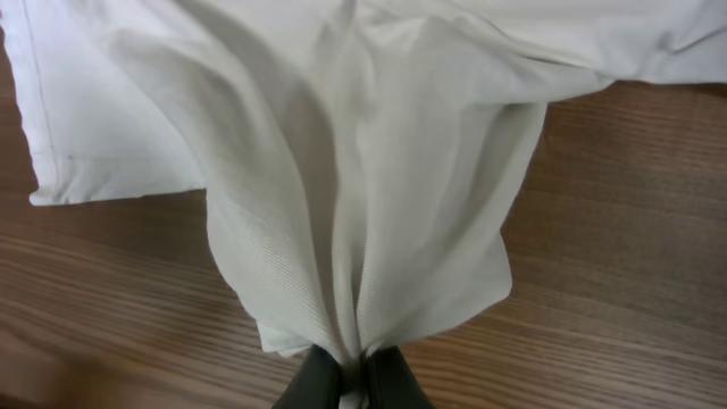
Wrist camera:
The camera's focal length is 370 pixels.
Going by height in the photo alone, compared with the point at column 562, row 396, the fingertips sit higher.
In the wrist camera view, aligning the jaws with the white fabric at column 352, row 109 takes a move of 0.01 meters to the left and 0.02 meters up.
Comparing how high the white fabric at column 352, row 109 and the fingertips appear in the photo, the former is higher.
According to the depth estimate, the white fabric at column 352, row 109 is 0.27 meters from the camera.
